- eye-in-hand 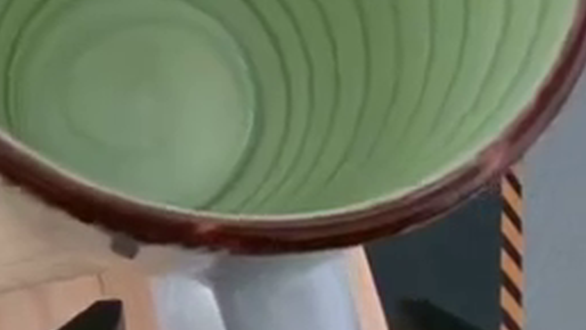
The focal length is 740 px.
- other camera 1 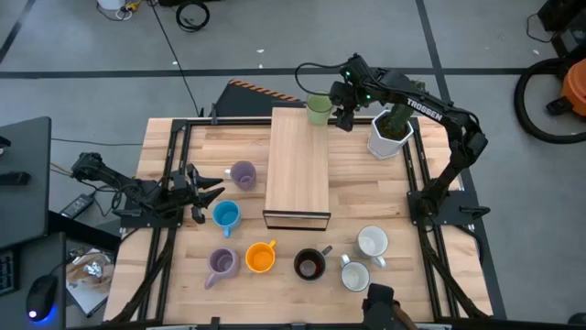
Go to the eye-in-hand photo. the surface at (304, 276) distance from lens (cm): 9.0
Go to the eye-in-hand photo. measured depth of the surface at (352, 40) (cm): 12.2
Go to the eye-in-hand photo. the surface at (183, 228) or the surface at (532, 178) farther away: surface at (532, 178)
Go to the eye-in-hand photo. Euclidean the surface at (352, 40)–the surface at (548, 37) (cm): 3.9
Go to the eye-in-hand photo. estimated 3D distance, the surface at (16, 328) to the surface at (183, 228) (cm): 25.4
